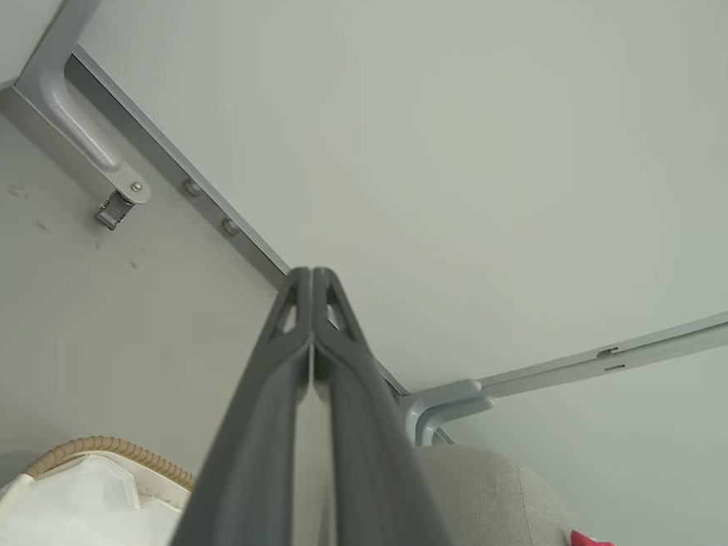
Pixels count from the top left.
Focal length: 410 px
**Which of these two is further from the camera: the point at (637, 186), the point at (625, 322)?**
the point at (625, 322)

**Estimate how far from the lens the point at (270, 210) is.**
~66.4 centimeters

**Can you estimate how far the point at (168, 286) is from the point at (197, 30)?**
~36.5 centimeters

**which one closer to camera, the point at (197, 30) or the point at (168, 286)?**
the point at (197, 30)

